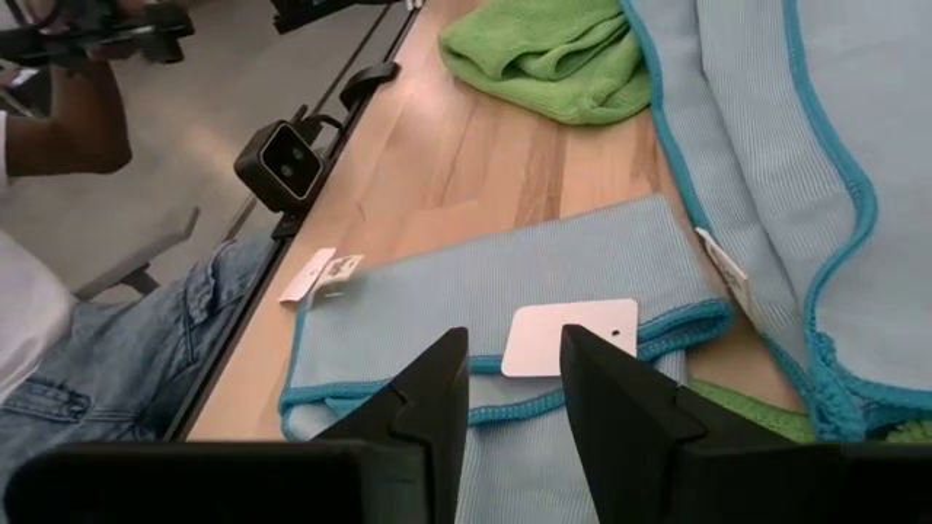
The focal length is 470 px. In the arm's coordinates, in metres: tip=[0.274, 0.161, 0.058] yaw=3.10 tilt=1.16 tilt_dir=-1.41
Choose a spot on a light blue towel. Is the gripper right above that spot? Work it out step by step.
Light blue towel: pixel (609, 253)
Going straight down, the gripper lands at: (586, 451)
Offset right in the picture ~ 0.025 m
Offset up in the picture ~ 0.076 m
Picture right, in the arm's axes = (cos(yaw), sin(yaw)) = (cos(3.10), sin(3.10)) = (-0.999, 0.042)
Picture up, in the arm's axes = (-sin(yaw), cos(yaw)) = (-0.042, -0.999)
Move = offset right * picture right + offset up * picture up = 0.025 * (-0.999, 0.042) + 0.076 * (-0.042, -0.999) = (-0.028, -0.075) m
Goal = tip + move = (0.274, 0.161) + (-0.028, -0.075) = (0.246, 0.086) m
Distance to move = sqrt((-0.028)**2 + (-0.075)**2) = 0.080 m
Lined up (within 0.02 m)? 0.080 >= 0.02, so no
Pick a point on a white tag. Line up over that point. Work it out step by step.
White tag: pixel (309, 281)
Going straight down, the gripper lands at: (586, 451)
Offset right in the picture ~ -0.124 m
Offset up in the picture ~ 0.101 m
Picture right, in the arm's axes = (cos(yaw), sin(yaw)) = (cos(3.10), sin(3.10)) = (-0.999, 0.042)
Picture up, in the arm's axes = (-sin(yaw), cos(yaw)) = (-0.042, -0.999)
Move = offset right * picture right + offset up * picture up = -0.124 * (-0.999, 0.042) + 0.101 * (-0.042, -0.999) = (0.120, -0.106) m
Goal = tip + move = (0.274, 0.161) + (0.120, -0.106) = (0.394, 0.055) m
Distance to move = sqrt(0.120**2 + (-0.106)**2) = 0.160 m
Lined up to begin with (within 0.02 m)? 0.160 >= 0.02, so no
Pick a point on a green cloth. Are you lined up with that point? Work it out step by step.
Green cloth: pixel (545, 53)
Going straight down, the gripper lands at: (586, 451)
Offset right in the picture ~ 0.021 m (measured parallel to the ground, though from here the point appears left of the landing spot)
Offset up in the picture ~ 0.256 m
Picture right, in the arm's axes = (cos(yaw), sin(yaw)) = (cos(3.10), sin(3.10)) = (-0.999, 0.042)
Picture up, in the arm's axes = (-sin(yaw), cos(yaw)) = (-0.042, -0.999)
Move = offset right * picture right + offset up * picture up = 0.021 * (-0.999, 0.042) + 0.256 * (-0.042, -0.999) = (-0.032, -0.255) m
Goal = tip + move = (0.274, 0.161) + (-0.032, -0.255) = (0.242, -0.094) m
Distance to move = sqrt((-0.032)**2 + (-0.255)**2) = 0.257 m
Lined up (within 0.02 m)? 0.257 >= 0.02, so no
